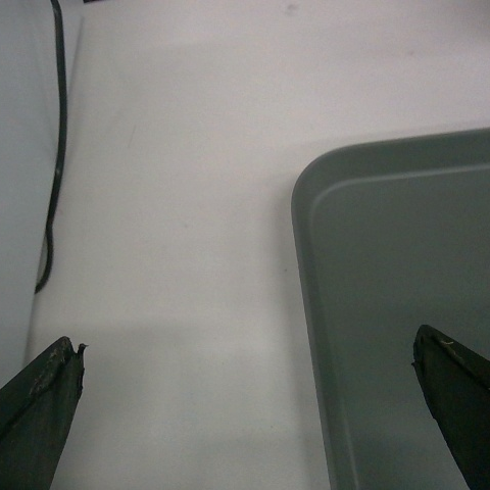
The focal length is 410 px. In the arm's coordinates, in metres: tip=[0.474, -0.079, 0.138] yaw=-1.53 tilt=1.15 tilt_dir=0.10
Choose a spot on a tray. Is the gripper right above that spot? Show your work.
Tray: at (408, 225)
Going straight down, the gripper lands at: (257, 418)
Error right in the picture ≈ 0.076 m
Error up in the picture ≈ 0.075 m
Picture right, in the arm's axes = (cos(yaw), sin(yaw)) = (cos(-1.53), sin(-1.53)) = (0.041, -0.999)
Picture up, in the arm's axes = (-sin(yaw), cos(yaw)) = (0.999, 0.041)
Move = error right · picture right + error up · picture up = 0.076 · (0.041, -0.999) + 0.075 · (0.999, 0.041) = (0.078, -0.073) m
Target = tip + move = (0.474, -0.079) + (0.078, -0.073) = (0.552, -0.152) m
Distance to move = √(0.078² + (-0.073)²) = 0.107 m
Lined up (within 0.02 m)? 0.107 ≥ 0.02, so no
